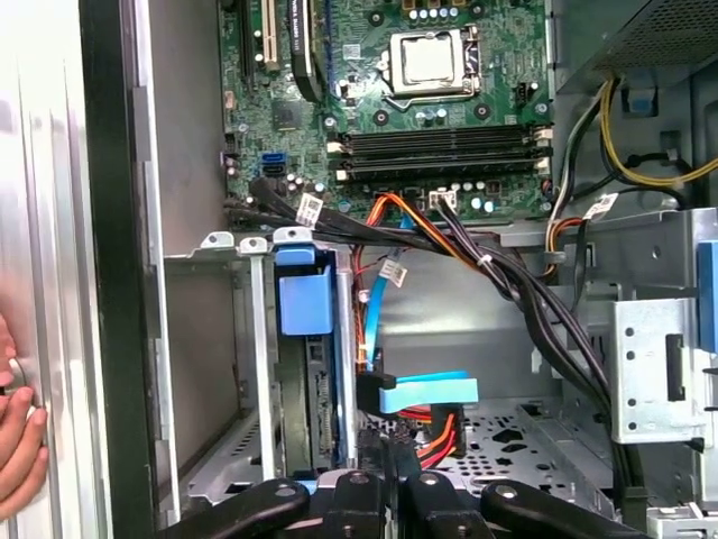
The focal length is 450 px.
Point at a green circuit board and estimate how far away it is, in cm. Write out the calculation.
Location: (270, 118)
Endpoints: (224, 111), (549, 111)
Size in the image = 549 - 224 = 325 px
Real size ~ 24.1 cm
Depth = focal length * real size / size in the image = 450 * 24.1 / 325 = 33.4 cm
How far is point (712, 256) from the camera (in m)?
0.174
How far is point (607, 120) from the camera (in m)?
0.299
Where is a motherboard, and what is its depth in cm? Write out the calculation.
Location: (357, 100)
Endpoints: (224, 111), (550, 111)
Size in the image = 550 - 224 = 326 px
Real size ~ 24.2 cm
Depth = focal length * real size / size in the image = 450 * 24.2 / 326 = 33.4 cm
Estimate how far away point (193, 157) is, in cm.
27.6
